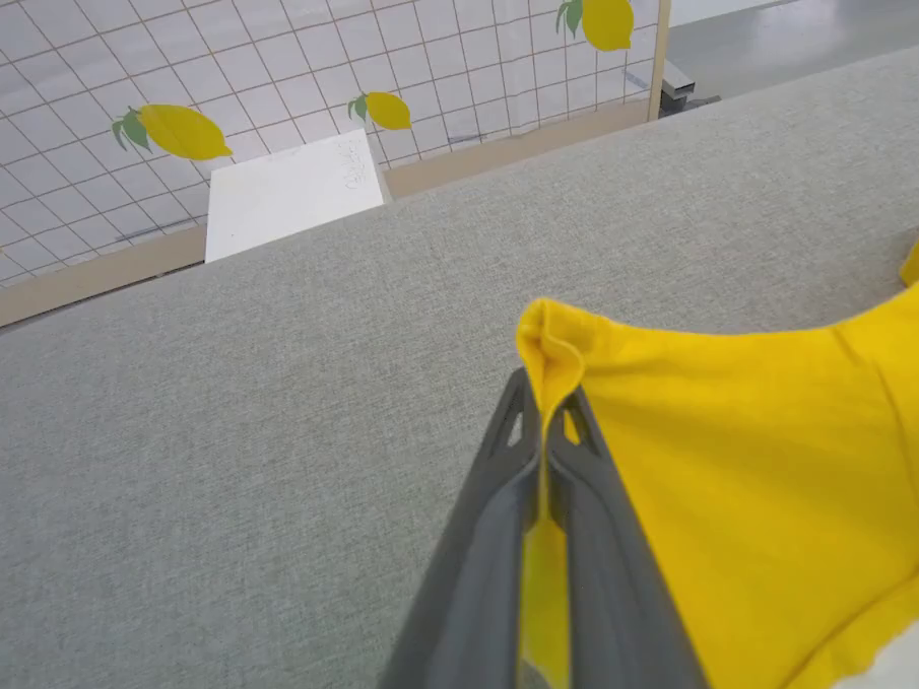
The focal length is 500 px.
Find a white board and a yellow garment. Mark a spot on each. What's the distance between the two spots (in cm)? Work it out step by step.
White board: at (313, 184), depth ~ 62.7 cm
Yellow garment: at (909, 455), depth ~ 15.0 cm
Offset in the image plane ~ 45.8 cm
Depth offset = 62.7 - 15.0 = 47.7 cm
Straight-line distance = sqrt(offset in the image plane**2 + depth offset**2) = sqrt(45.8**2 + 47.7**2) = 66.1 cm
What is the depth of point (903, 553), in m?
0.142
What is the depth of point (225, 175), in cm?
66.1
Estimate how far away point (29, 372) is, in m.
0.217
